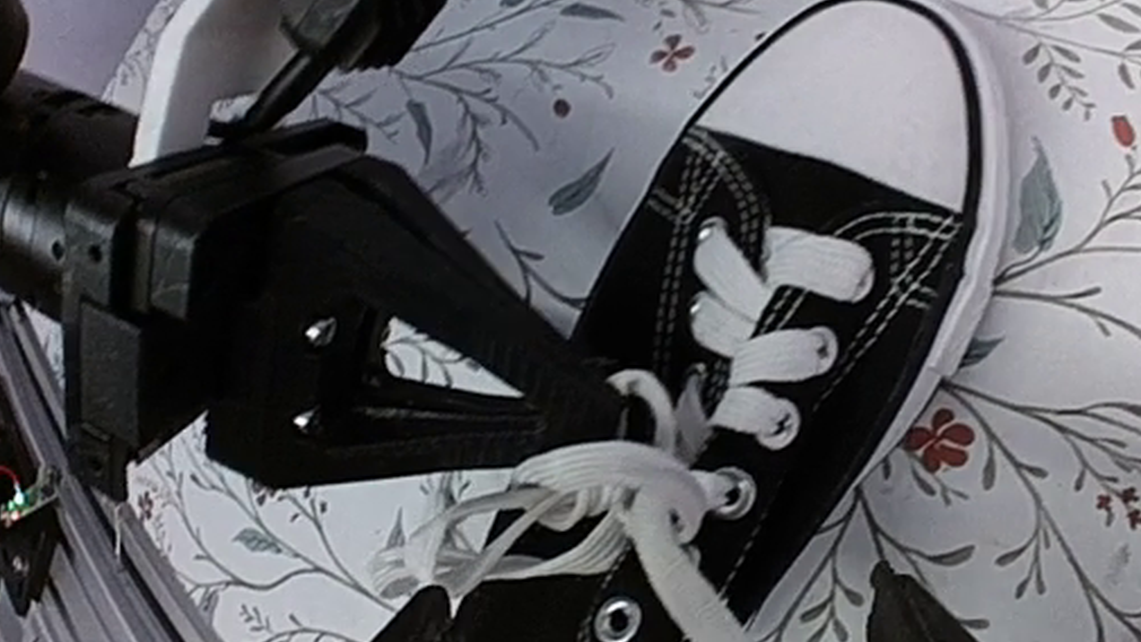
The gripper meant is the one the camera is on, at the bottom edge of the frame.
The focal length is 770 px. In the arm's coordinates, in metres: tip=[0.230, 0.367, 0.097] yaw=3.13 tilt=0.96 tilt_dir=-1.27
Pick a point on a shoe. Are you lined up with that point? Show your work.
Shoe: at (925, 276)
Going straight down, the gripper lands at: (819, 593)
Offset right in the image ≈ 0.035 m
Offset up in the image ≈ 0.062 m
Image right, in the arm's axes = (cos(yaw), sin(yaw)) = (cos(3.13), sin(3.13)) = (-1.000, 0.012)
Image up, in the arm's axes = (-sin(yaw), cos(yaw)) = (-0.012, -1.000)
Move = offset right × image right + offset up × image up = 0.035 × (-1.000, 0.012) + 0.062 × (-0.012, -1.000) = (-0.036, -0.062) m
Goal = tip + move = (0.230, 0.367) + (-0.036, -0.062) = (0.194, 0.305) m
Distance to move = √((-0.036)² + (-0.062)²) = 0.072 m
Lined up (within 0.02 m)? 0.072 ≥ 0.02, so no
